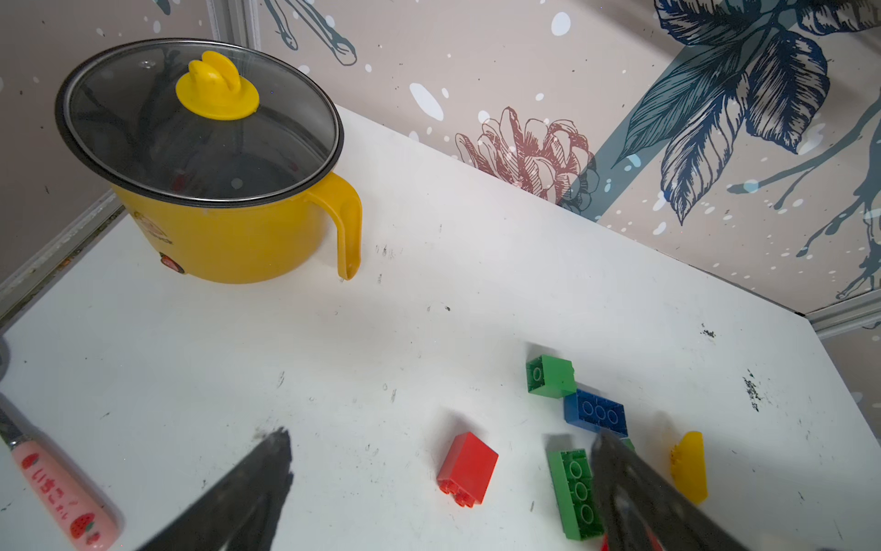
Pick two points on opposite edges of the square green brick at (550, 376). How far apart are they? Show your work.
Physical span ≈ 4.8 cm
Endpoints: (527, 376), (573, 376)
Span in pixels = 573 − 527 = 46 px
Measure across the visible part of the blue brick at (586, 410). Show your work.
Physical span ≈ 7.1 cm
Endpoints: (564, 403), (626, 423)
Span in pixels = √((626 − 564)² + (423 − 403)²) = 65 px
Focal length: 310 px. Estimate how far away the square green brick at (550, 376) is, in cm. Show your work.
Distance from the camera = focal length × physical span ÷ span in pixels = 310 × 4.8 ÷ 46 = 32.3 cm
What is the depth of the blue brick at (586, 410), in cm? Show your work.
Distance from the camera = focal length × physical span ÷ span in pixels = 310 × 7.1 ÷ 65 = 33.9 cm
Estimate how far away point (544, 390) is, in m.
0.33
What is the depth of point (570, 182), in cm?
54.1
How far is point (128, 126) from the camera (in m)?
0.19
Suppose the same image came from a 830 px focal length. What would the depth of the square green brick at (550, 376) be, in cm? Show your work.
Distance from the camera = focal length × physical span ÷ span in pixels = 830 × 4.8 ÷ 46 = 86.6 cm
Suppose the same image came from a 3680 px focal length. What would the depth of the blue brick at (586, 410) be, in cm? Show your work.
Distance from the camera = focal length × physical span ÷ span in pixels = 3680 × 7.1 ÷ 65 = 402.0 cm
